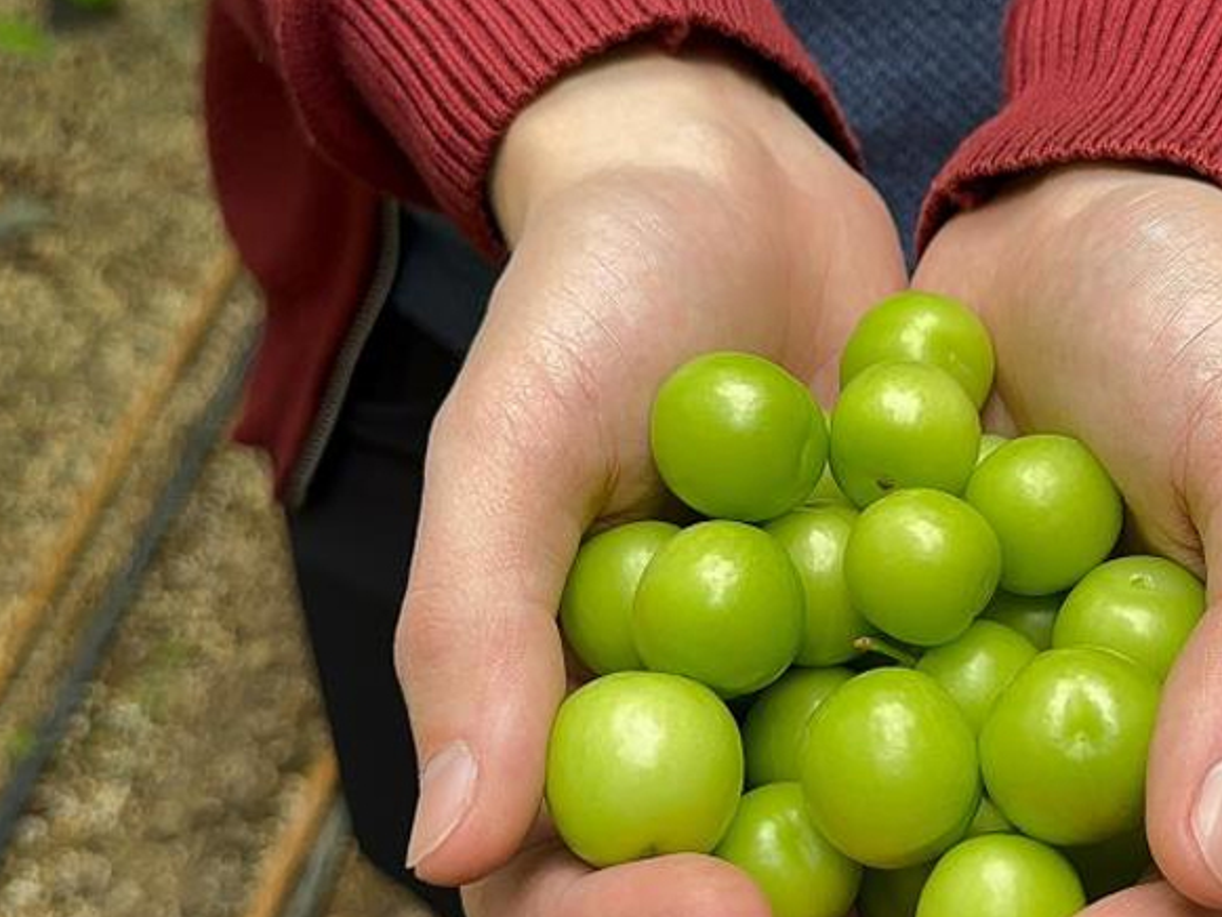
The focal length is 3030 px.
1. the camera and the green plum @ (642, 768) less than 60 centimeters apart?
yep
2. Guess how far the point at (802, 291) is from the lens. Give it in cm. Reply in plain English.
I'd estimate 57.6 centimeters.
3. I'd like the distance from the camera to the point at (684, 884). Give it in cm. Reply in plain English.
Roughly 45.6 centimeters from the viewpoint.
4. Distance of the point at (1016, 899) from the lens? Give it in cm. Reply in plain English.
Depth: 46.9 centimeters.
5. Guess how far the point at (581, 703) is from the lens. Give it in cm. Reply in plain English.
Approximately 48.2 centimeters.
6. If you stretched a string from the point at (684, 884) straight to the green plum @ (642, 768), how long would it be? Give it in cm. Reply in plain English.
The distance is about 2.1 centimeters.
